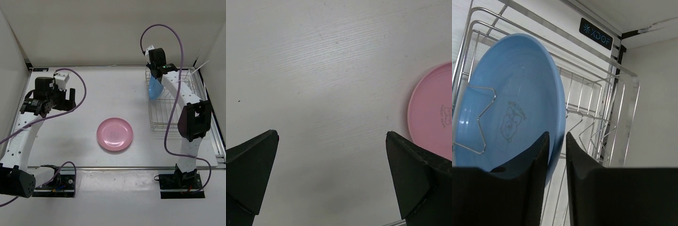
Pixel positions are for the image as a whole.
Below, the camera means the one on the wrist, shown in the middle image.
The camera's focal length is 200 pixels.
Input: does the camera sit more than 84 centimetres from the spot at (235, 97)
Output: no
Input: Can you estimate how far the spot at (287, 72) is from the spot at (422, 67)? [centimeters] Leave out the unit.
Output: 25
Input: Depth estimate for the spot at (277, 66), please. [centimeters] Leave out the unit.
Output: 35
